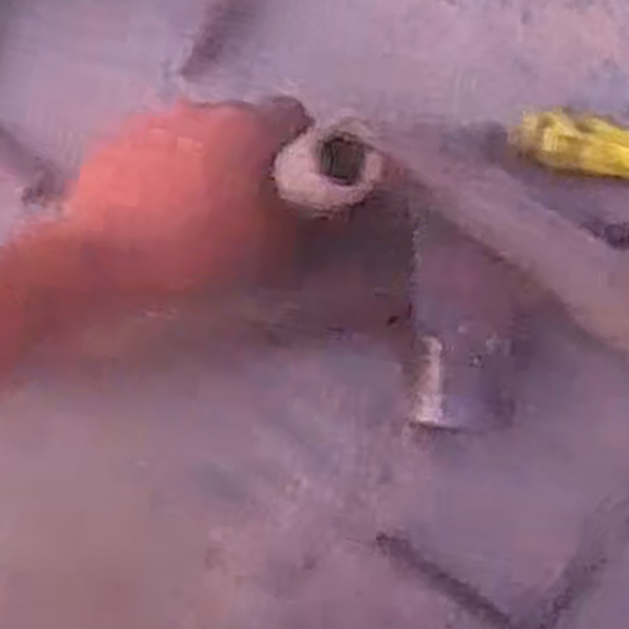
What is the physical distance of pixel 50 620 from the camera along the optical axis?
584 mm

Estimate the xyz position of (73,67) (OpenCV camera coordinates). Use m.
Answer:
(-0.116, -0.120, 0.552)

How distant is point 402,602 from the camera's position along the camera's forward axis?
0.576 m

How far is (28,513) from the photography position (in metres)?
0.581

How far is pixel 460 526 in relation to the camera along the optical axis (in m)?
0.570

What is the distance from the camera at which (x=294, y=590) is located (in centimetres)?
57.6

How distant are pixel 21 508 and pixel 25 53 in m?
0.224

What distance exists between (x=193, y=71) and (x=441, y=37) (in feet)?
0.417

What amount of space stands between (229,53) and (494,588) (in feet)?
0.976

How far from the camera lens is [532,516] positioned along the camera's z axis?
569 millimetres

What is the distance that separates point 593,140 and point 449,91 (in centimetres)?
8.1

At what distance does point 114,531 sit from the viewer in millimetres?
584

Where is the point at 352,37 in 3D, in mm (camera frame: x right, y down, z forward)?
(19, -140, 567)

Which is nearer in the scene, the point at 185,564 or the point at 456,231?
the point at 456,231

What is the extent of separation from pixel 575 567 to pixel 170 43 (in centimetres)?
32.9

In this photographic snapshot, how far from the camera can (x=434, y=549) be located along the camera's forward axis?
57.3cm

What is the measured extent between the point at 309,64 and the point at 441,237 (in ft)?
0.376

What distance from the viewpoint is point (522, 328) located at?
54.3cm

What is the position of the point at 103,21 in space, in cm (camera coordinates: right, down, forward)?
(-10.1, -14.1, 55.0)
